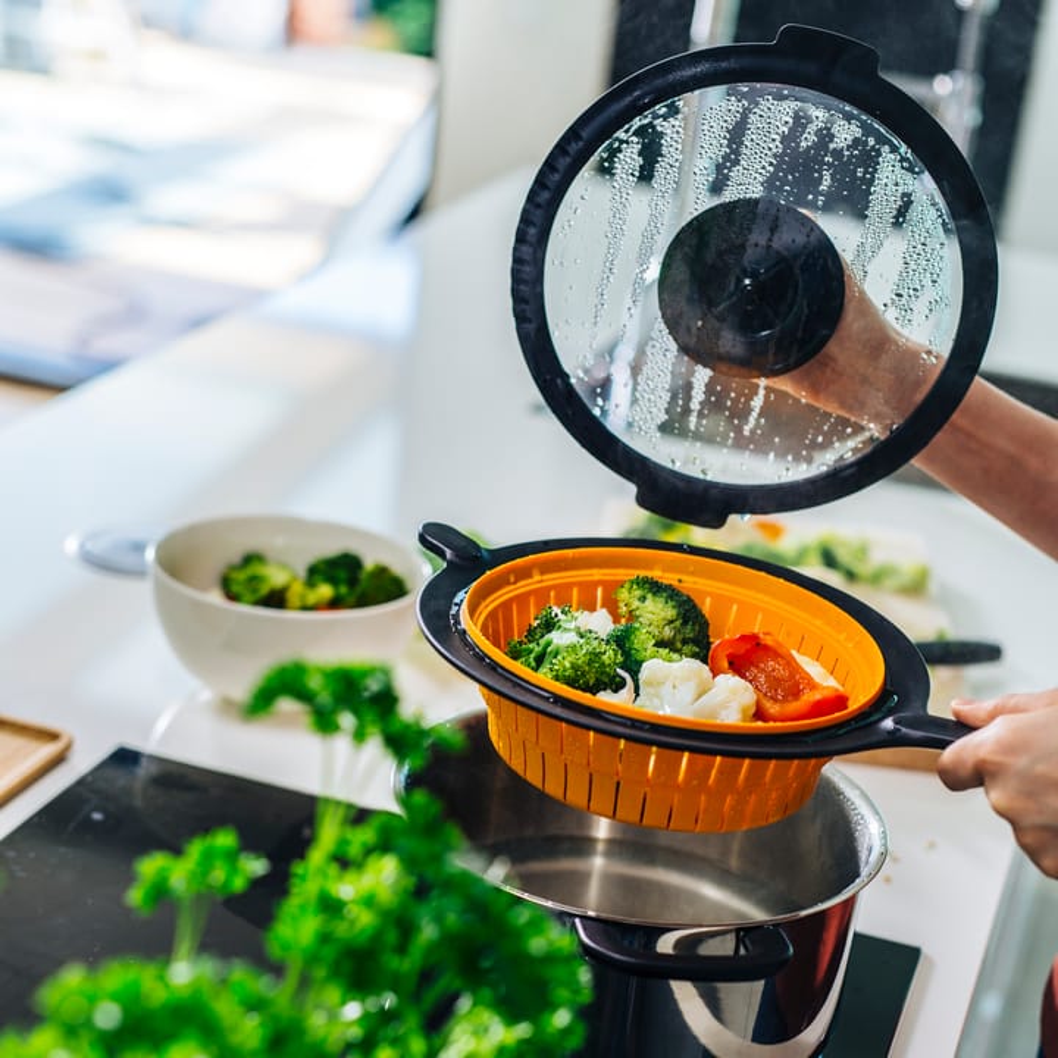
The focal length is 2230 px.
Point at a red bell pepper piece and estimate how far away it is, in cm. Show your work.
Location: (775, 678)
Edges: (714, 642), (839, 711)
Apparent size = sqrt((839 - 714)^2 + (711 - 642)^2) = 143 px
Physical size: about 7.1 cm
Distance from the camera = focal length * physical size / apparent size = 2230 * 7.1 / 143 = 110.7 cm
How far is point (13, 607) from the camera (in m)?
1.531
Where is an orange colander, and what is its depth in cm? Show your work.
Location: (648, 739)
Edges: (423, 629), (957, 735)
Apparent size = sqrt((957 - 423)^2 + (735 - 629)^2) = 544 px
Physical size: about 26.5 cm
Distance from the camera = focal length * physical size / apparent size = 2230 * 26.5 / 544 = 108.6 cm
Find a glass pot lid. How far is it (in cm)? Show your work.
Location: (754, 278)
Edges: (591, 450), (917, 106)
Apparent size = sqrt((917 - 591)^2 + (450 - 106)^2) = 474 px
Physical size: about 25.0 cm
Distance from the camera = focal length * physical size / apparent size = 2230 * 25.0 / 474 = 117.6 cm
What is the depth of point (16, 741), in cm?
134.0
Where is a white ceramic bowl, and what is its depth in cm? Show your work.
Location: (271, 631)
Edges: (156, 598), (415, 601)
Apparent size = sqrt((415 - 156)^2 + (601 - 598)^2) = 259 px
Physical size: about 16.2 cm
Distance from the camera = focal length * physical size / apparent size = 2230 * 16.2 / 259 = 139.5 cm
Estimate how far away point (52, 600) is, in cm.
154.9
